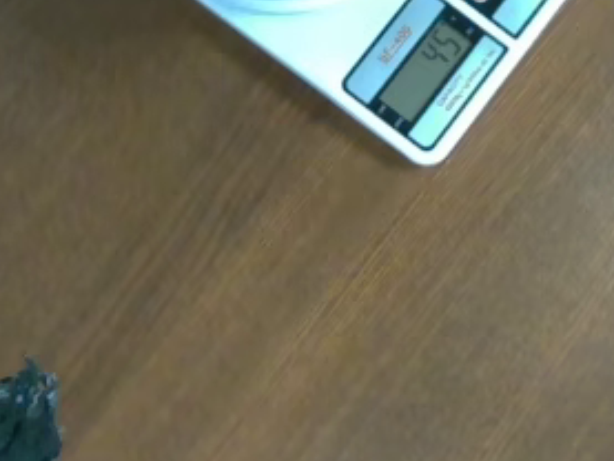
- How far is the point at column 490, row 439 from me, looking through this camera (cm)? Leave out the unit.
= 34.4
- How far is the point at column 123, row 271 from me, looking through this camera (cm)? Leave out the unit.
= 38.2
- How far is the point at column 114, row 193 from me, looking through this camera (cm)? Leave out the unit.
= 38.7
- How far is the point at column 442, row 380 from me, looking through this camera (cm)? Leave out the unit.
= 35.0
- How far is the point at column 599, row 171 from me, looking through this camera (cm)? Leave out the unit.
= 34.7
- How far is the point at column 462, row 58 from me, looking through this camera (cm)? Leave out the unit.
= 34.7
